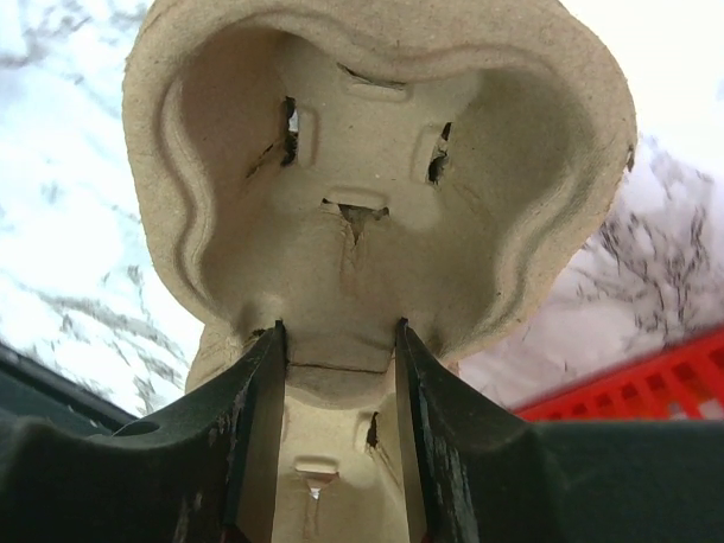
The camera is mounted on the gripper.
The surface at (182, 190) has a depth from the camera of 0.104 m.
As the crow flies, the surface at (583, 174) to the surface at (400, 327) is 0.066 m.
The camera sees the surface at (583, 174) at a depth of 0.099 m.
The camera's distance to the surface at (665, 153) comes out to 0.208 m.
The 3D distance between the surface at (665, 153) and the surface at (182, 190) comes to 0.208 m.
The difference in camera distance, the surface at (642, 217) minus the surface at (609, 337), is -0.042 m.
